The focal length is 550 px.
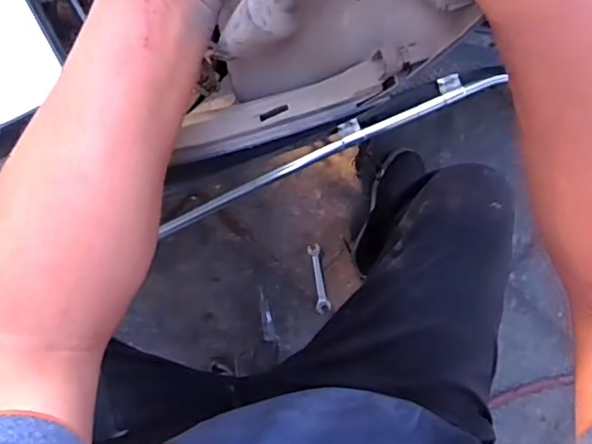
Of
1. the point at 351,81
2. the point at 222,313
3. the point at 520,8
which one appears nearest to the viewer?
the point at 520,8

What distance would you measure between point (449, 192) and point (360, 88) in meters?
0.26

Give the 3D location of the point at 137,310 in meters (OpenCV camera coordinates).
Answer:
(-0.309, 0.172, 1.068)

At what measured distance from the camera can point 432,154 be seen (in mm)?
1245

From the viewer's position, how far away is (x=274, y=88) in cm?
44.3

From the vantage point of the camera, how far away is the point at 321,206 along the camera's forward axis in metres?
1.14

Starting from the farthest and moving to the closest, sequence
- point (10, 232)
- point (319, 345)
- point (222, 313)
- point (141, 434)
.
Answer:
point (222, 313) > point (319, 345) > point (141, 434) > point (10, 232)

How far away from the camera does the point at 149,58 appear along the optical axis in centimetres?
32.7

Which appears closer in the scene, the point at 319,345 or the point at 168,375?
the point at 168,375

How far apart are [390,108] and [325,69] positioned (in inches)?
20.84

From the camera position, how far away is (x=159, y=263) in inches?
42.00

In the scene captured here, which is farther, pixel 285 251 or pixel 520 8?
pixel 285 251

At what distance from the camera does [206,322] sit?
3.520 feet

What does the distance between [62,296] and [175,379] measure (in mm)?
322

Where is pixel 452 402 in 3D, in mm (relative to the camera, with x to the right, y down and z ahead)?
(170, 197, 589)

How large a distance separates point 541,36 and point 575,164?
76 mm

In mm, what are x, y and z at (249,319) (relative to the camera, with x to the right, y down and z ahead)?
(-90, 190, 1068)

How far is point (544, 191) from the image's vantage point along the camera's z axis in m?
0.33

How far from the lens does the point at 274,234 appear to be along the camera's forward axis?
1.13 m

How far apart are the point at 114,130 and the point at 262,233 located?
2.651 feet

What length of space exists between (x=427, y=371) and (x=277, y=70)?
0.35 metres

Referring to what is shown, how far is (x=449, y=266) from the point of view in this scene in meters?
0.60

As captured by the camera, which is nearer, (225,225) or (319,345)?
(319,345)
